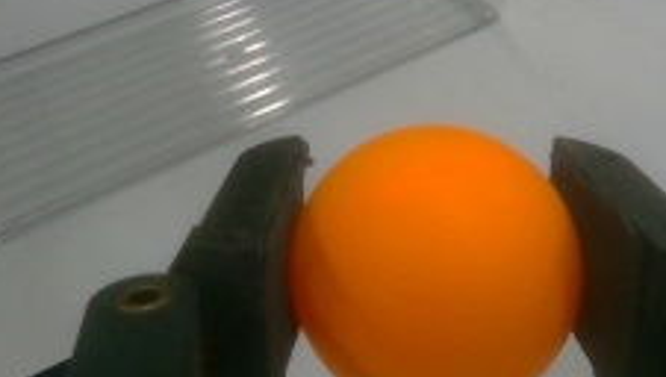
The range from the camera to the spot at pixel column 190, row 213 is 24.9 cm.
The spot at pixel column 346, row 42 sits 27.0 cm from the camera.
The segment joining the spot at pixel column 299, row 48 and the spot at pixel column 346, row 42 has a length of 2.3 cm.
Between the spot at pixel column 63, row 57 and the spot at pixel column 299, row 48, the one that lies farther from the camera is the spot at pixel column 299, row 48.
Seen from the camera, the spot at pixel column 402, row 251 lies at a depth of 6.6 cm.
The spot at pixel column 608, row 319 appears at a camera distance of 7.5 cm.
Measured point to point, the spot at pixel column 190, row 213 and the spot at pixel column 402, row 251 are 19.3 cm apart.
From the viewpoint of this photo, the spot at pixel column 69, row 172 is 24.5 cm away.
